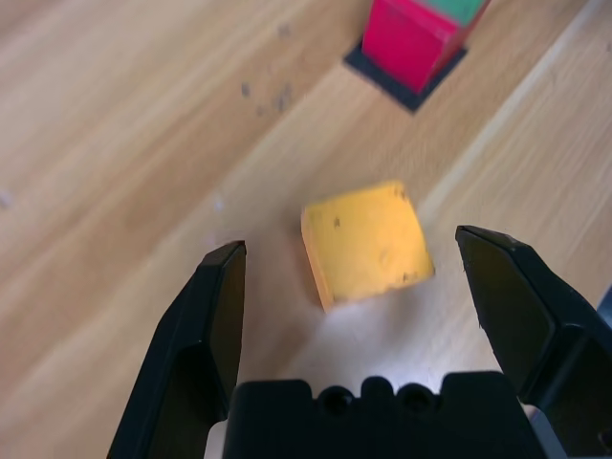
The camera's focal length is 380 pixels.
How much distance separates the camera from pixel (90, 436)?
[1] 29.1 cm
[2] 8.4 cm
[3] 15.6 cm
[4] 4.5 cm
[3]
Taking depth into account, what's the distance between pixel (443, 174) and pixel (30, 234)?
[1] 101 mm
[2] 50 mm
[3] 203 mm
[3]
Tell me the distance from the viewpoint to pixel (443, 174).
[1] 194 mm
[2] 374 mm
[1]
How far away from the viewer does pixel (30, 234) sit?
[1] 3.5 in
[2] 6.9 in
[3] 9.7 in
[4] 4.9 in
[2]
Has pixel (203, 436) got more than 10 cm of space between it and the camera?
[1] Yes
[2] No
[2]
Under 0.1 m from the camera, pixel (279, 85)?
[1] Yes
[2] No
[2]
